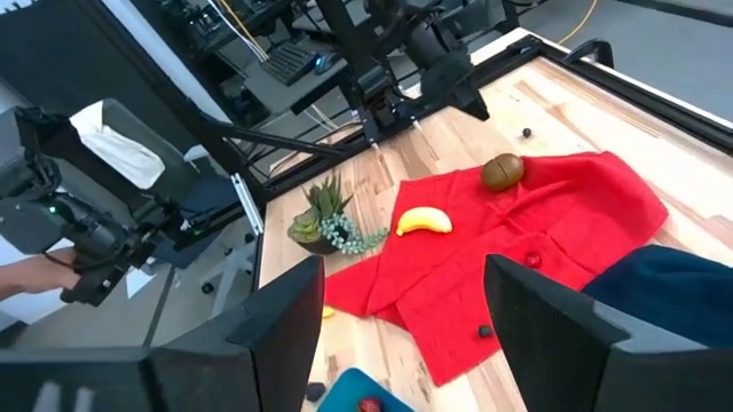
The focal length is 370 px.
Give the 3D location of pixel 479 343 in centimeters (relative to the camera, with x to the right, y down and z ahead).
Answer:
(12.5, 16.4, 43.8)

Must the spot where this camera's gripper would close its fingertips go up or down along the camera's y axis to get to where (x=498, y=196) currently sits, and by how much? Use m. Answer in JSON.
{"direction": "up", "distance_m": 0.034}

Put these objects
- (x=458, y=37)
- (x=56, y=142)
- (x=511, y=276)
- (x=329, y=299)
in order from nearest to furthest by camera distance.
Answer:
1. (x=511, y=276)
2. (x=458, y=37)
3. (x=329, y=299)
4. (x=56, y=142)

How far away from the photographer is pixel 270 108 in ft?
4.039

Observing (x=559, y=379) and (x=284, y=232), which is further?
(x=284, y=232)

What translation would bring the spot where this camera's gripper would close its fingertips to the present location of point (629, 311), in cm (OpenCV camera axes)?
(25.6, 9.2, 27.4)

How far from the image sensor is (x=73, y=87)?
2584 mm

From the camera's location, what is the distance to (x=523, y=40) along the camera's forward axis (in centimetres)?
84.3

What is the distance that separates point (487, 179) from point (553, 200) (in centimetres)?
10.1

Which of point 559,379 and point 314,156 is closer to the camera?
point 559,379

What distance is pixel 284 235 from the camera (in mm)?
788

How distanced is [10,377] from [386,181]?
71.9cm

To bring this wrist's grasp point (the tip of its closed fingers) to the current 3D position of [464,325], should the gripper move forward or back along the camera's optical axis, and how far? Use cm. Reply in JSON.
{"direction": "forward", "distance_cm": 35.4}

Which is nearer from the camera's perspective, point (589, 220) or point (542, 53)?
point (589, 220)

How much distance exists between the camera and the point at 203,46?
3355mm

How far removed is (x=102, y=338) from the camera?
2552 millimetres

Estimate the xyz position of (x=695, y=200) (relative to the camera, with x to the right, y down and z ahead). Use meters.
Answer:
(0.384, -0.006, 0.437)

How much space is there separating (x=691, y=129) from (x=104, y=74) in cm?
342.7

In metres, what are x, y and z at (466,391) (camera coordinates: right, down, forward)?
(0.103, 0.207, 0.410)

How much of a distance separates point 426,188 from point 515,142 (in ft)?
0.576

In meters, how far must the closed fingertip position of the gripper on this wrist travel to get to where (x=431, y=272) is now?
0.423

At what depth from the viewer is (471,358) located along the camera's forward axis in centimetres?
43.1

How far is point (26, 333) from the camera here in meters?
3.189

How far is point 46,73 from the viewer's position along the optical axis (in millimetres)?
2485

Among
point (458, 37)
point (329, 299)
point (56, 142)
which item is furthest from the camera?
point (56, 142)

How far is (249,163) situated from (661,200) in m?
0.776

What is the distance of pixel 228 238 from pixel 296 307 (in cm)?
232.8
